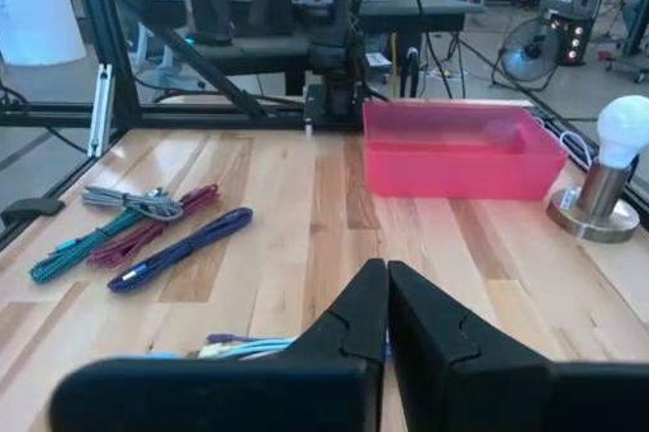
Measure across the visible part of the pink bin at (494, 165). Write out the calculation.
Actual size ≈ 27.3 cm
Opposite edges: (366, 147), (564, 153)
Size in pixels = √((564 − 366)² + (153 − 147)²) = 198 px
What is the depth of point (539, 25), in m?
3.441
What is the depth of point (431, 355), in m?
0.067
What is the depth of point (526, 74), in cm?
352.5
